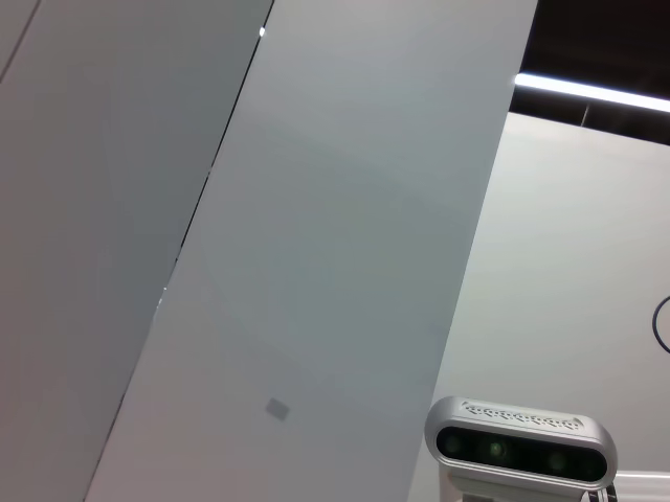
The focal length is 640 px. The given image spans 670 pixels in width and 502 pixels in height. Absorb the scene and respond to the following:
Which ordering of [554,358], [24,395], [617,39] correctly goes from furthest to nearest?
[617,39]
[554,358]
[24,395]

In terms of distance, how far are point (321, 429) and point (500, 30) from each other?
2.159 feet

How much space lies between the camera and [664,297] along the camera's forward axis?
284.0cm

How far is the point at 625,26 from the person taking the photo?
344.8 cm

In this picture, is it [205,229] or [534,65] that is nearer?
[205,229]

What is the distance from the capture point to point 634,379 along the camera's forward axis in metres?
2.75

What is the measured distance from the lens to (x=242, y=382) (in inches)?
33.83

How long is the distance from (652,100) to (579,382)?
2049mm

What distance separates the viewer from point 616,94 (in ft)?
12.81

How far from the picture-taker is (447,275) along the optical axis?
0.92 metres

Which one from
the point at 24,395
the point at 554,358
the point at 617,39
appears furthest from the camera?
the point at 617,39

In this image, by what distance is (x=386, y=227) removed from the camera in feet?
3.02

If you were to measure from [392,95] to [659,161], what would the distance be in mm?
2520

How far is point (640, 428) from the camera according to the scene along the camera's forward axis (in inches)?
106.37

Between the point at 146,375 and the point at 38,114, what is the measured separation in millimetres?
410

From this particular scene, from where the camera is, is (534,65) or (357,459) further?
(534,65)

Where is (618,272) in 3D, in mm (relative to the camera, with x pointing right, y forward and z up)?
(1282, 2846, -80)

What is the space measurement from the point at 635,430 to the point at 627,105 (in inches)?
82.75

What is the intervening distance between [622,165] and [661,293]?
61.4cm

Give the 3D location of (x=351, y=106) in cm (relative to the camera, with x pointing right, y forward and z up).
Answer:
(3.4, 94.6, 22.0)

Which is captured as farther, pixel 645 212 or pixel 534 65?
pixel 534 65

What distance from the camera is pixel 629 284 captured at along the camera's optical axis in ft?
9.30

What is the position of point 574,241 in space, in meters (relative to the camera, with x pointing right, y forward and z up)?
(1.098, 2.868, 0.060)
